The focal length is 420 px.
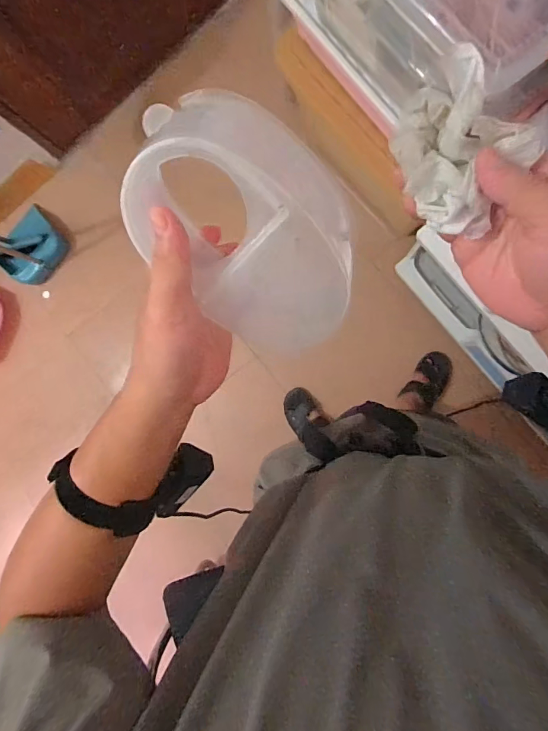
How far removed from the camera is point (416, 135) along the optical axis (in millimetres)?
250

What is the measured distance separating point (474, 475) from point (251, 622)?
0.262 m

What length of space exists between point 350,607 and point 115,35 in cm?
166.3

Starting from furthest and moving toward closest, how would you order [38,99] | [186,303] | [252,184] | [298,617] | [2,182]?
[2,182] → [38,99] → [298,617] → [186,303] → [252,184]

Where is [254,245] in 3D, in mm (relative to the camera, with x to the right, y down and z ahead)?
(-11, -68, 240)

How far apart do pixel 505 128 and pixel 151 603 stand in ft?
5.304

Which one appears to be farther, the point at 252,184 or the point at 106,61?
the point at 106,61

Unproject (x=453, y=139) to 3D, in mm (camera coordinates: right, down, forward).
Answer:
(99, -125, 234)

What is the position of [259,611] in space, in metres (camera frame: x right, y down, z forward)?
(-0.011, 0.178, 0.307)

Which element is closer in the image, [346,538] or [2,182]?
[346,538]

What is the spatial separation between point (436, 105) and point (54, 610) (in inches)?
15.52

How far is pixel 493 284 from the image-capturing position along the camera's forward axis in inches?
11.22

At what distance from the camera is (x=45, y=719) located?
0.818ft

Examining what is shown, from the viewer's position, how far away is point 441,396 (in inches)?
53.76

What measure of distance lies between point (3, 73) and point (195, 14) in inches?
24.58

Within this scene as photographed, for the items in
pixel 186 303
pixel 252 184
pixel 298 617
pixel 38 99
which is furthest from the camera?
pixel 38 99

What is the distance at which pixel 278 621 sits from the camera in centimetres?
29.4

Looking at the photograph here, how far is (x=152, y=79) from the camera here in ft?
4.810

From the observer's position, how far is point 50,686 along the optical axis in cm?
26.0

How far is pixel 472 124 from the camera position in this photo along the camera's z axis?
0.754 feet

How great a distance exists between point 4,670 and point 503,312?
0.403m

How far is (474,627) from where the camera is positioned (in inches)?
10.14

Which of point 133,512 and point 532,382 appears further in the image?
point 532,382
